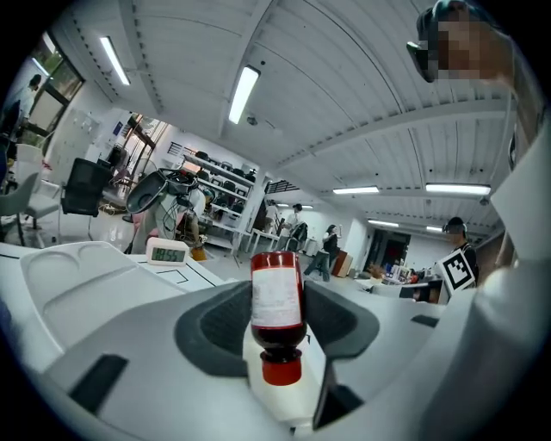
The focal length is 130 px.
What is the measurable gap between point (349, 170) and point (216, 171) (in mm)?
3238

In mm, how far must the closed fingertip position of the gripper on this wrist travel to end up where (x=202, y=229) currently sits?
2600

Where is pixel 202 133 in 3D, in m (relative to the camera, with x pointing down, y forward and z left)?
(-2.256, 2.757, 1.930)

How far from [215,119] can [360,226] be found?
20.041 feet

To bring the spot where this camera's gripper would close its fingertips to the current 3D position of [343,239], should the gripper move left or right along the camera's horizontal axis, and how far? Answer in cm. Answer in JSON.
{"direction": "right", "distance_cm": 257.0}

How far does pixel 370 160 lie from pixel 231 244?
374.7 centimetres

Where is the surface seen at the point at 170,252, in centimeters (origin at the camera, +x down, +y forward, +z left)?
(10.7, 33.6, 33.7)

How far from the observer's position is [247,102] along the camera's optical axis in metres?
1.797

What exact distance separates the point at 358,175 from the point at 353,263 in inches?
156.43

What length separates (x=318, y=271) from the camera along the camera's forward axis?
4.081 meters

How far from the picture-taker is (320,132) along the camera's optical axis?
2032 millimetres

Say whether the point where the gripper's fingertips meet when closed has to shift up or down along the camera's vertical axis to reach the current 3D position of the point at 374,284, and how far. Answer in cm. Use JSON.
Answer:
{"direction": "down", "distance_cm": 74.5}

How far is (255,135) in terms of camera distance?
8.980 feet

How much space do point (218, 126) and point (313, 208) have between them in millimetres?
4952

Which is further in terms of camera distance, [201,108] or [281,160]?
[281,160]

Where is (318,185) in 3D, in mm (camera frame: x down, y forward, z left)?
(-1173, 4338, -1453)

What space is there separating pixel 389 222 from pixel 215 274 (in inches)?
219.21

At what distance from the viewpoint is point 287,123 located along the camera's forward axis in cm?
209.2

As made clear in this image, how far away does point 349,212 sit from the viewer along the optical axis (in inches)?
187.38

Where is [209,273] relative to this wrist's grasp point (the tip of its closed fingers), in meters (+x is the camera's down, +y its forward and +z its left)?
(0.143, 0.307, 0.249)

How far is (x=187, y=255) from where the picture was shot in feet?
1.264

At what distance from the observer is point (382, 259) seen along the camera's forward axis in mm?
5206

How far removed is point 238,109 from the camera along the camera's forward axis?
1618 millimetres

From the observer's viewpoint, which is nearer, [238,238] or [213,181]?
[213,181]

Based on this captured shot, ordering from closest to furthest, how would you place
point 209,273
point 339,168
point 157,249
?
point 157,249 → point 209,273 → point 339,168

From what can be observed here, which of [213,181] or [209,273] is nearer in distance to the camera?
[209,273]

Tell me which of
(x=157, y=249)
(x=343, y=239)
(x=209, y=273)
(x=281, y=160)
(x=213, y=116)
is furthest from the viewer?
(x=343, y=239)
